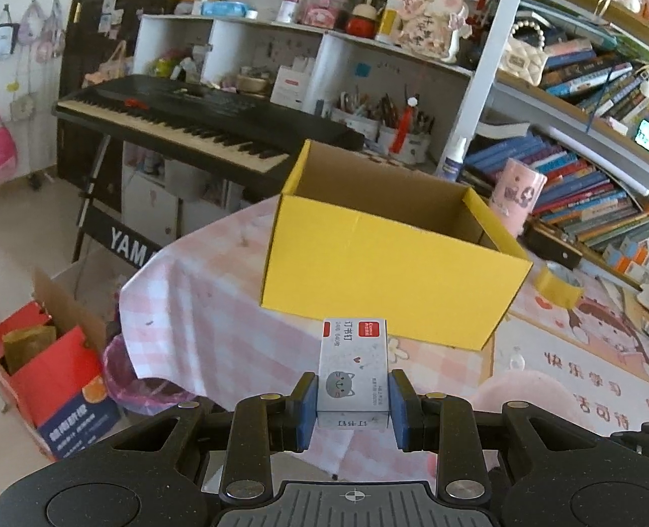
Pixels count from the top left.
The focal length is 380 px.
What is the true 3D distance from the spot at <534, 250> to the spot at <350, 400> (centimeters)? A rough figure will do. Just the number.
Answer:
71
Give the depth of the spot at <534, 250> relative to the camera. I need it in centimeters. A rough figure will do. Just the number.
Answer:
70
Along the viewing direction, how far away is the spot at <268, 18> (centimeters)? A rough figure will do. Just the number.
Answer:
96
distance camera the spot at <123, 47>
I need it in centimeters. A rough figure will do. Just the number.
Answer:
141
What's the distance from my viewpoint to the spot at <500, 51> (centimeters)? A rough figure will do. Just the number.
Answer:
64
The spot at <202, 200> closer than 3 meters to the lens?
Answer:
yes
